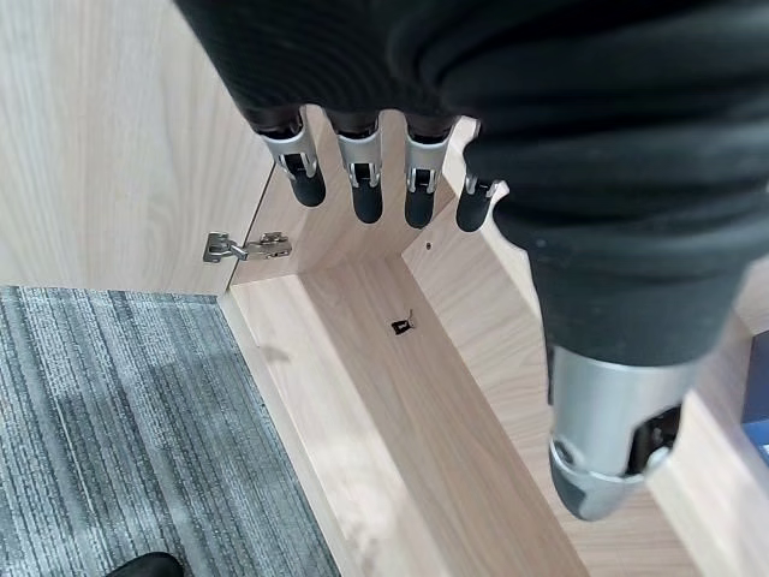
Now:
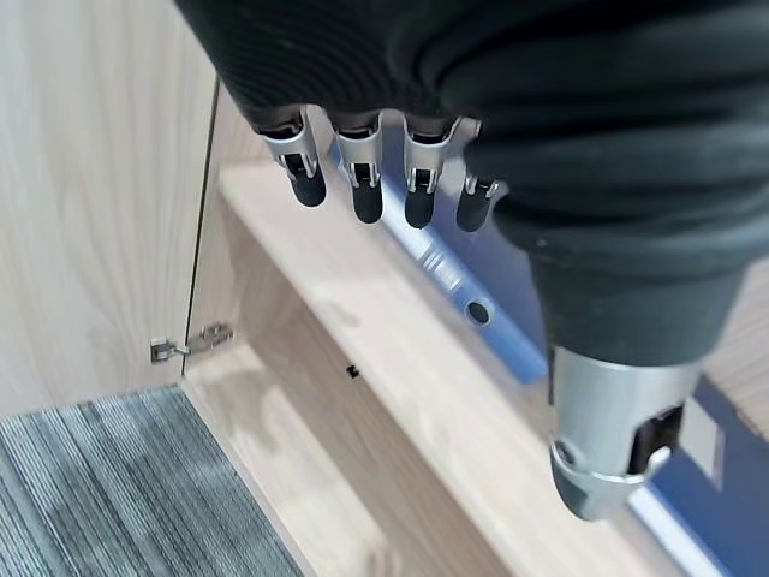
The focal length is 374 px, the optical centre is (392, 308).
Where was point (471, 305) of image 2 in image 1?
hidden
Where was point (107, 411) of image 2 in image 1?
[140, 311]
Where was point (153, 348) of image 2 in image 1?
[211, 237]
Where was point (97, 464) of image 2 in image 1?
[121, 362]
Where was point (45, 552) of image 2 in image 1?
[47, 440]
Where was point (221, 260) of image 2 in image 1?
hidden
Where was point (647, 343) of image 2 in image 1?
on the gripper
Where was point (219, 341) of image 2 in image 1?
[275, 255]
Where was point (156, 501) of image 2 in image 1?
[177, 414]
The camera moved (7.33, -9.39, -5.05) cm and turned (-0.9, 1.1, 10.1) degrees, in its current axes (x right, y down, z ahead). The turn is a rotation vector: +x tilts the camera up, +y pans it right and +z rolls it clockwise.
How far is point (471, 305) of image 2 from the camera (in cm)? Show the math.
Match in image 1: hidden, so can't triangulate
Depth by eye: about 32.9 cm
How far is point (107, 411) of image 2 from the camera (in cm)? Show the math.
Match in image 1: (140, 311)
Lens distortion: small
Corrected for the turn = (140, 311) rotated by (0.9, -1.1, -10.1) degrees = (134, 350)
Shift in y = 350 - 411 = -61 px
Pixels from centre = 350 - 308 = 42 px
Depth = (focal length * move down - pixels from centre * move ahead) / shift = (374 * (-9.39) - 42 * (-5.05)) / (-61) = (-3511.86 - (-212.1)) / (-61) = -3299.76 / (-61) = 54.1 cm
